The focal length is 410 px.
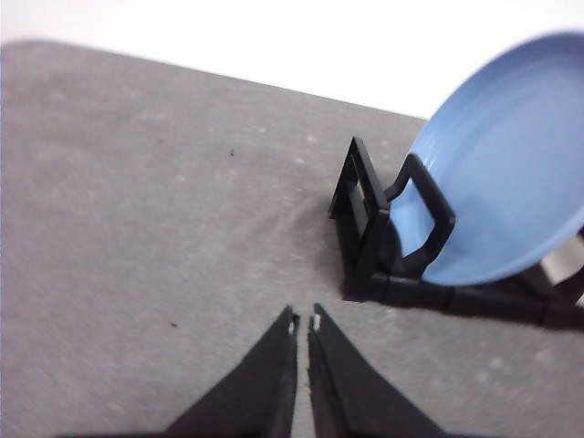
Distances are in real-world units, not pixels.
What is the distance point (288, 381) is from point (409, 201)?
30.7 centimetres

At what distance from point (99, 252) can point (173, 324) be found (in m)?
0.083

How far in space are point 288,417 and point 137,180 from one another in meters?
0.321

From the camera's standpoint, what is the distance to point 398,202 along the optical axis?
1.261ft

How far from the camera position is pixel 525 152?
31.2 cm

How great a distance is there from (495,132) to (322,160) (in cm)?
20.6

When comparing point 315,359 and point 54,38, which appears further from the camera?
point 54,38

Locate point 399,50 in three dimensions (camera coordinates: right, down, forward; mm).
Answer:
(155, -272, 675)

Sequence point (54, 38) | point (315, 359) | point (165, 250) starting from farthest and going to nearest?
point (54, 38) > point (165, 250) > point (315, 359)

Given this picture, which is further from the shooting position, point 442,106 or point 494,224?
point 442,106

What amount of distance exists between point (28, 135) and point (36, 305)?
22.8 centimetres

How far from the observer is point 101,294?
0.259 meters

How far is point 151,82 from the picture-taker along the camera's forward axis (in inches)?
23.15

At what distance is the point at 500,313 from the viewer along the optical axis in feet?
1.058

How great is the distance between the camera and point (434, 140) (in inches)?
15.74

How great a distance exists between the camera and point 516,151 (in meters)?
0.320

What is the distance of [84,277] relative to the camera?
0.876 ft

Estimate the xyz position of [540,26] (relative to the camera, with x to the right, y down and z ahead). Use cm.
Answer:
(37.5, -30.5, 65.8)

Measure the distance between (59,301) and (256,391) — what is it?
217 mm

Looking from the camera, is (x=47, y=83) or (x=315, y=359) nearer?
(x=315, y=359)

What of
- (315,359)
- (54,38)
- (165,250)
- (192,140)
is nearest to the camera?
(315,359)

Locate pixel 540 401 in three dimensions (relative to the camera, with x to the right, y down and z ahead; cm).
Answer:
(15.1, 11.8, 26.6)

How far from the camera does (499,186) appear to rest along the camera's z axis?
320 millimetres
